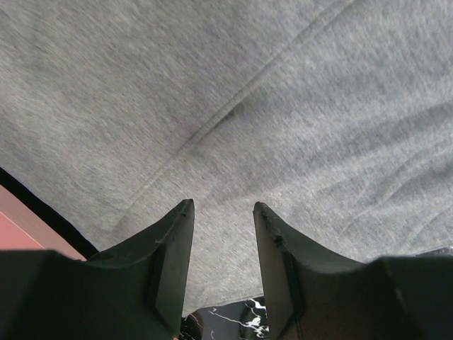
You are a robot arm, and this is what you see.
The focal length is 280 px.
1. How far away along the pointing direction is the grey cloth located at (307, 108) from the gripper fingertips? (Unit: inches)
1.5 inches
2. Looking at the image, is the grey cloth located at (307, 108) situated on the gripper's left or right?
right
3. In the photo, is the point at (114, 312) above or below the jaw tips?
below
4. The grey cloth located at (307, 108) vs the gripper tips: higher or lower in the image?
higher
